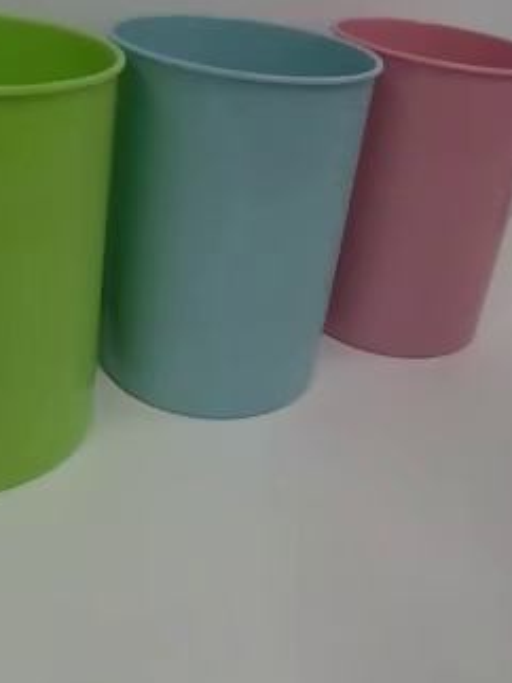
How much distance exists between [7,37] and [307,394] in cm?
29.2

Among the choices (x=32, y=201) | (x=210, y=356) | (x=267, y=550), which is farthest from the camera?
(x=210, y=356)

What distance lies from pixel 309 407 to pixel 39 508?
0.622 ft

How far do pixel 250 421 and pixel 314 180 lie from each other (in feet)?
0.527

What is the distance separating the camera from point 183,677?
14.42 inches

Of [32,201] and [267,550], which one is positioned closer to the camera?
[32,201]

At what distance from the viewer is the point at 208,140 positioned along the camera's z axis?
433mm

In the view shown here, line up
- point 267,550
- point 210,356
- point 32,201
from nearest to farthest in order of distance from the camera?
point 32,201, point 267,550, point 210,356

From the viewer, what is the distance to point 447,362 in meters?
0.623

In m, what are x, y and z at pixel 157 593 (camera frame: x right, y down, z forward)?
(-0.046, 0.117, 0.404)

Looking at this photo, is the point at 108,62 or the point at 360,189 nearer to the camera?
the point at 108,62

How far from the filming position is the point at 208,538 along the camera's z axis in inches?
17.22

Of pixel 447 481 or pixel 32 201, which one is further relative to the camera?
pixel 447 481

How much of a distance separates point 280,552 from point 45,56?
30.3 cm

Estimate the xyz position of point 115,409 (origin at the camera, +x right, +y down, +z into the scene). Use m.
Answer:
(-0.087, 0.041, 0.523)

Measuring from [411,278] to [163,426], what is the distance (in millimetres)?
205

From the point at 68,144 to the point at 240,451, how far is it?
0.701 feet

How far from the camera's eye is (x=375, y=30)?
62.0cm

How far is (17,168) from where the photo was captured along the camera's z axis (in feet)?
1.193

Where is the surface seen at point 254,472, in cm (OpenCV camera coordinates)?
(0.0, 7.4, 48.7)

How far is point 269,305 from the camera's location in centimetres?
49.5

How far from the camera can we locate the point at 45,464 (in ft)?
1.507

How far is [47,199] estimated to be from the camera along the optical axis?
1.255 ft
